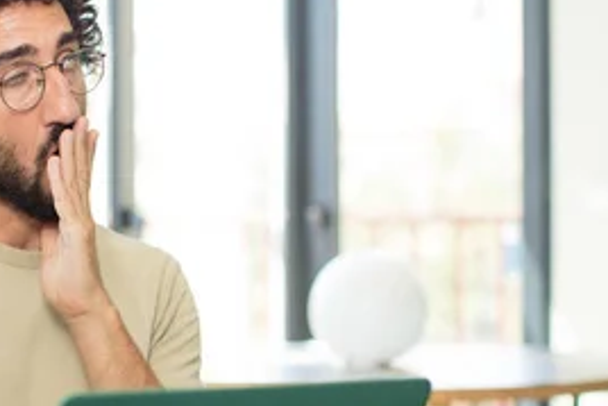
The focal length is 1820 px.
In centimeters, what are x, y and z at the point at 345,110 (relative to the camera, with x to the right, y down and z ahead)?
(13, -30, 586)

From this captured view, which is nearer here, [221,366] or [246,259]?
[221,366]

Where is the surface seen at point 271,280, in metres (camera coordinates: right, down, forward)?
(-0.10, 0.24, 5.79)

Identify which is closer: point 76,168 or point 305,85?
point 76,168

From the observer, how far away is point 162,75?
5.33 meters

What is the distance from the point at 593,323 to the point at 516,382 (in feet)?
4.46

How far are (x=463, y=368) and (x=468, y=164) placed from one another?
61.9 inches

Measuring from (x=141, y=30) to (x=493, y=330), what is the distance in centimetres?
144

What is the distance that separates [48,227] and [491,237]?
363cm

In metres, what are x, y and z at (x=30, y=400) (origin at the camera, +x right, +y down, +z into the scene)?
(-0.31, 0.23, 2.07)

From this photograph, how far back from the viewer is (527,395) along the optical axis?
3881mm

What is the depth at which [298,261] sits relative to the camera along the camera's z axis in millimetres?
5843

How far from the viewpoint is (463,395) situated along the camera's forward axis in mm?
3780

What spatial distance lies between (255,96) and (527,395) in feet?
6.95

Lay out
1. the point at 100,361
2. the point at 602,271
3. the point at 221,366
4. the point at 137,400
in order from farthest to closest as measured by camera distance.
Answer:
the point at 602,271, the point at 221,366, the point at 100,361, the point at 137,400

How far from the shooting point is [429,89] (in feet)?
18.7

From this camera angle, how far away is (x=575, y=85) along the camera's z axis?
5.29 metres

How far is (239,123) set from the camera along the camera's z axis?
5.69 meters

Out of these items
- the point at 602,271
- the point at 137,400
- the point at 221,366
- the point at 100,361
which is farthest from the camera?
the point at 602,271

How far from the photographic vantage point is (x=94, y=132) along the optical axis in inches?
83.2

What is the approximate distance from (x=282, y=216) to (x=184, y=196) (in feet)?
1.68

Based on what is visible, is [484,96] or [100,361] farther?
[484,96]

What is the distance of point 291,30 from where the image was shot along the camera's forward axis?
5.87 m
